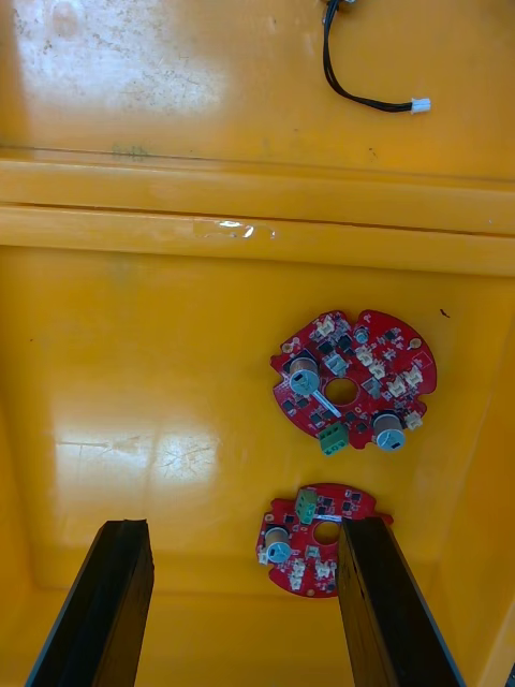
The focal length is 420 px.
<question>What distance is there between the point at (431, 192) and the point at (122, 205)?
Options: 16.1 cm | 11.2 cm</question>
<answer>11.2 cm</answer>
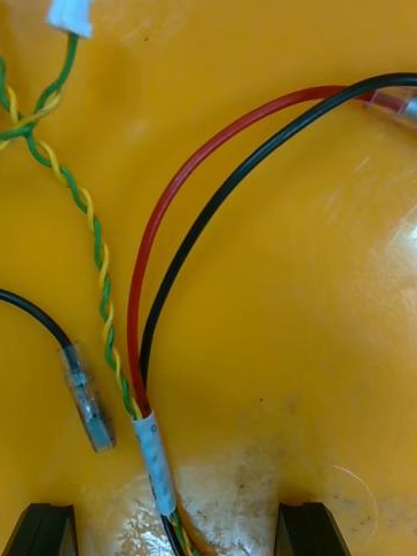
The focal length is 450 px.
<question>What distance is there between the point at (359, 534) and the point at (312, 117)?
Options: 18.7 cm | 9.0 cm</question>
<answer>9.0 cm</answer>
